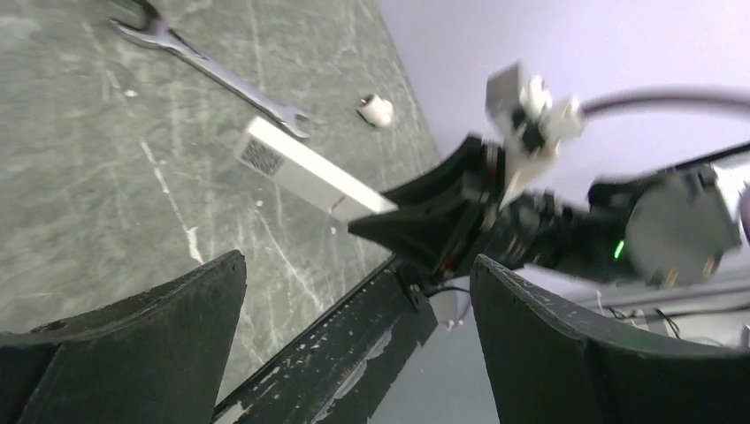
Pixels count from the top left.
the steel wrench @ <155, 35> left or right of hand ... left
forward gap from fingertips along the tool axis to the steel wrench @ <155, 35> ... 254 mm
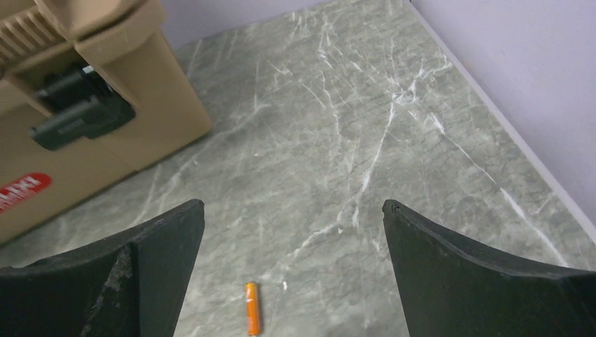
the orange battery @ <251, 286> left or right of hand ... left
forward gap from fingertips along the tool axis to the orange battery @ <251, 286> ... 12 mm
